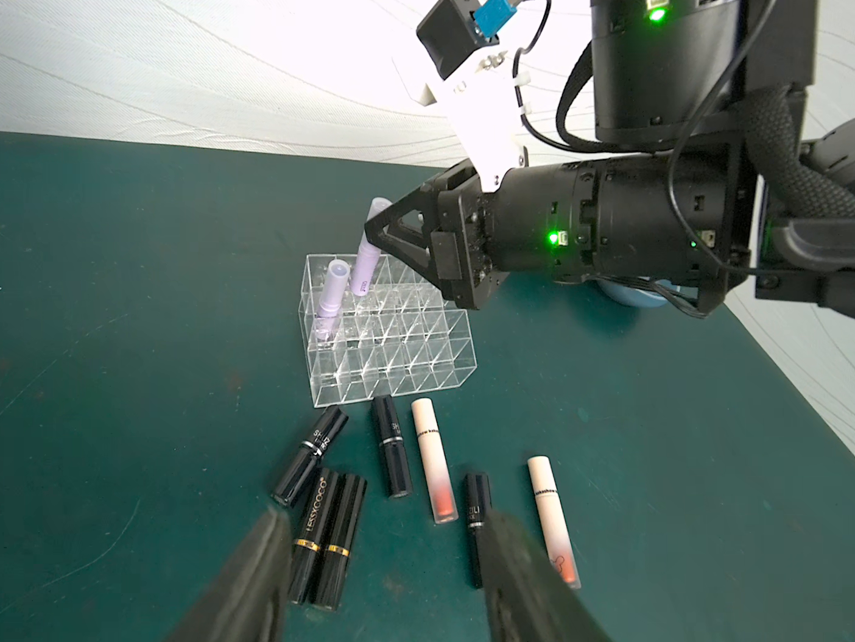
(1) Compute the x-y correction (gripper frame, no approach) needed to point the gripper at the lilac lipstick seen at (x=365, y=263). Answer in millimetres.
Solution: Left 15 millimeters / down 20 millimeters.
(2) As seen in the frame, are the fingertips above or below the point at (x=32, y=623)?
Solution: Above.
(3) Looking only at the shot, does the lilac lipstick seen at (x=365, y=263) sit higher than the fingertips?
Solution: Yes.
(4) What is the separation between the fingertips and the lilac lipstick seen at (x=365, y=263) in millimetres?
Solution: 215 millimeters.
